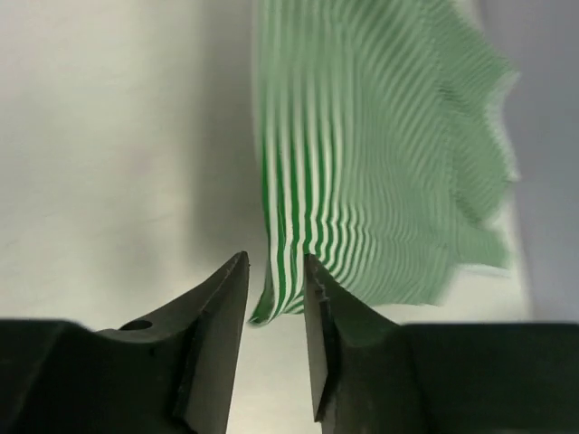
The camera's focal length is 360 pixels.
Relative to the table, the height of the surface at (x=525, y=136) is 42 mm.
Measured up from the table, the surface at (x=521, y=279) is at 0 mm.
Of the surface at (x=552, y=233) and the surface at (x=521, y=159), the surface at (x=552, y=233) is higher.
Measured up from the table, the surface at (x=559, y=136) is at 86 mm.
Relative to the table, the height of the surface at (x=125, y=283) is 0 mm.
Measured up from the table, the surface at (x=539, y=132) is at 62 mm.
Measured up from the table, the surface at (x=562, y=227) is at 67 mm.
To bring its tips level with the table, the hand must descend 232 mm.
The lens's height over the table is 372 mm.
